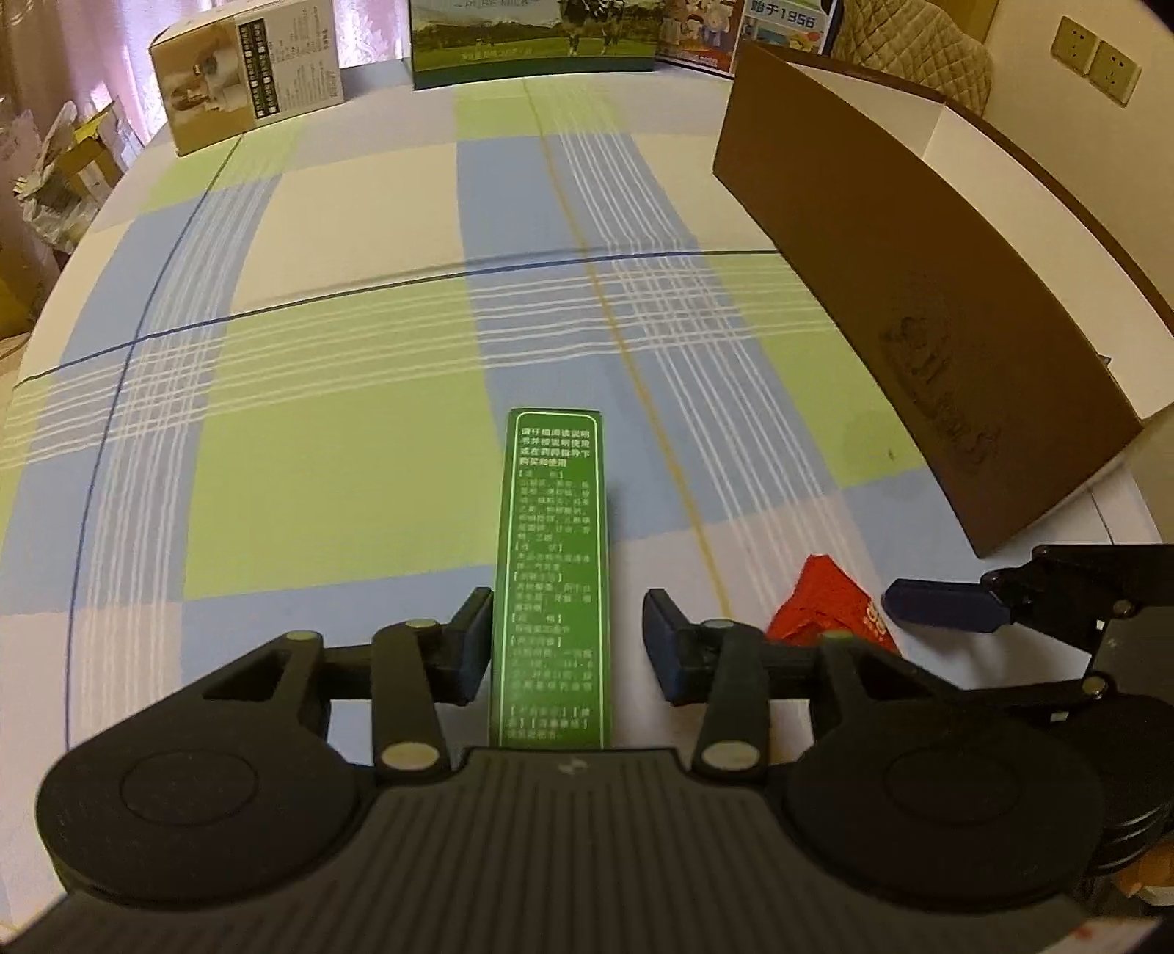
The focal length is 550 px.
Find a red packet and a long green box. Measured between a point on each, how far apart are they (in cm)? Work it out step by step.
Red packet: at (825, 601), depth ≈ 17.9 cm
Long green box: at (552, 650), depth ≈ 12.8 cm
Difference in the image plane ≈ 9.6 cm
Depth difference = 17.9 - 12.8 = 5.1 cm
Straight-line distance = sqrt(difference in the image plane^2 + depth difference^2) = sqrt(9.6^2 + 5.1^2) = 10.9 cm
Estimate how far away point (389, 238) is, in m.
0.298
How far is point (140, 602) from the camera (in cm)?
17.2
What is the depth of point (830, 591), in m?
0.182
